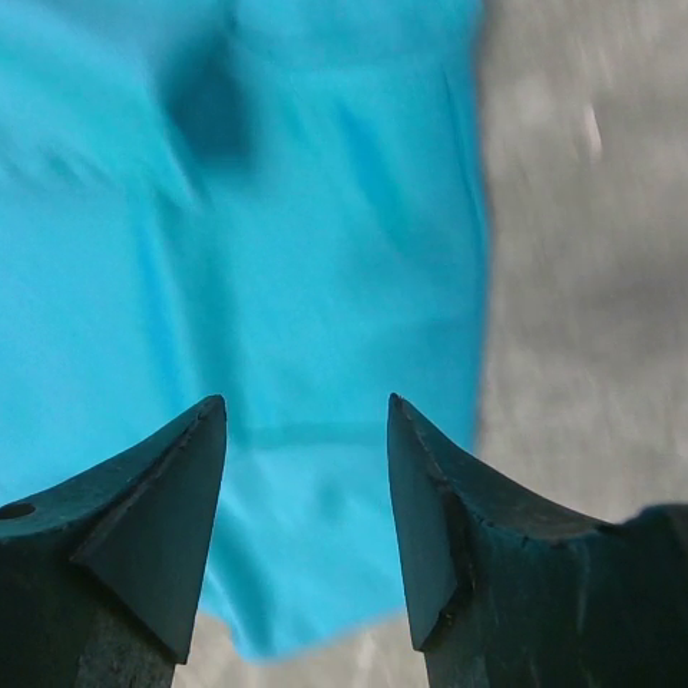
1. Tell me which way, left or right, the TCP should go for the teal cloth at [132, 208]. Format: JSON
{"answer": "left"}
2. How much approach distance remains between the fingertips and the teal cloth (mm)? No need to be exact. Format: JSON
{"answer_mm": 95}
